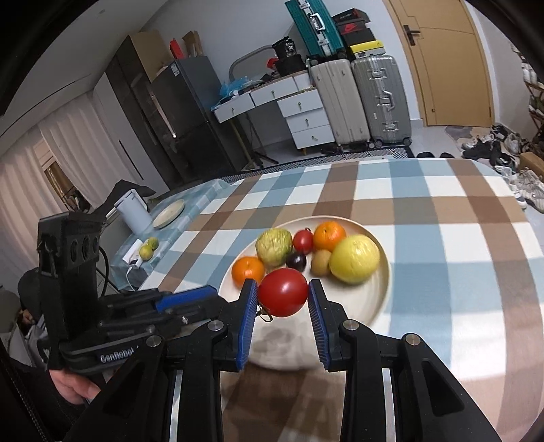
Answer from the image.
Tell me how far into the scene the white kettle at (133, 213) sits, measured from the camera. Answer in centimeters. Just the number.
108.4

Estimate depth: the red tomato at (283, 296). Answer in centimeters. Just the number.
11.9

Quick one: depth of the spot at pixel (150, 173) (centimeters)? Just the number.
308.6

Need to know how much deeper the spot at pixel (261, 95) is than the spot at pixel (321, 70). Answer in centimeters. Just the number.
35.2

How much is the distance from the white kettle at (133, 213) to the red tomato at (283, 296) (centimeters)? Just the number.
136.5

